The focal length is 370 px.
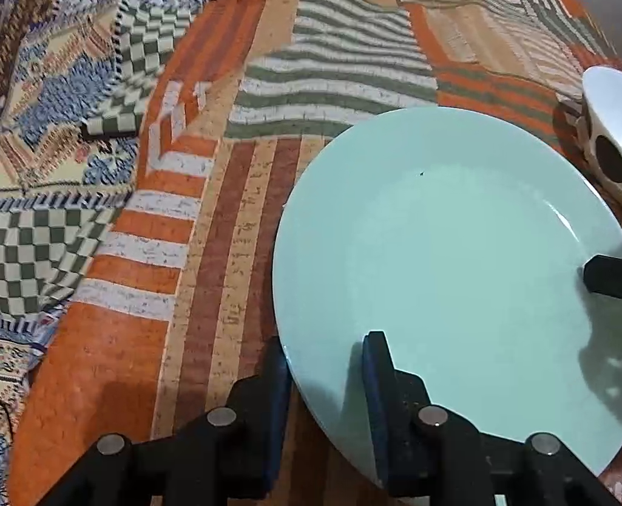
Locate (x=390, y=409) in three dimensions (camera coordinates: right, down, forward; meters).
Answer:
(0.018, 0.037, 0.081)

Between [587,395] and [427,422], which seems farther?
[587,395]

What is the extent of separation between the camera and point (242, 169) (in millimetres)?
178

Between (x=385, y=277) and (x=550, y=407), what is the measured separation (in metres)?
0.090

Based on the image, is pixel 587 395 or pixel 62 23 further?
pixel 62 23

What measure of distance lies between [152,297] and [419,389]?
0.114m

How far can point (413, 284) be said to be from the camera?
136 millimetres

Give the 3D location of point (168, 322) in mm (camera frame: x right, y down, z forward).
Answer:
(-59, 28, 144)

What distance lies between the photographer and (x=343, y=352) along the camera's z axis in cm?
11.5

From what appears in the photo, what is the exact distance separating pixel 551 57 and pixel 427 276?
327 mm

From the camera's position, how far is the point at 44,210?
248 mm

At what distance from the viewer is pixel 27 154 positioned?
0.252m

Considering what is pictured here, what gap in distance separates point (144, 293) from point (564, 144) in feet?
0.892

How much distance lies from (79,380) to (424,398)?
0.133 m

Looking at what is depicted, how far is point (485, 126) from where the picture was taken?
0.167m

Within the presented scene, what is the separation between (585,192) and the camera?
155 millimetres

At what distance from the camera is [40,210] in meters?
0.247

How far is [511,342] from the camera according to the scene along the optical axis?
133 mm

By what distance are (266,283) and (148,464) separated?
0.093 meters

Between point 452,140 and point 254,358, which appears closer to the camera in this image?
point 254,358

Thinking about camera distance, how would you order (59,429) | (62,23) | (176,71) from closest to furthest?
1. (59,429)
2. (176,71)
3. (62,23)

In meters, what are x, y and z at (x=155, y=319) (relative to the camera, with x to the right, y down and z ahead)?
(-0.065, 0.027, 0.144)

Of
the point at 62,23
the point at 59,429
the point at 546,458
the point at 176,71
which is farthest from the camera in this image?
the point at 62,23
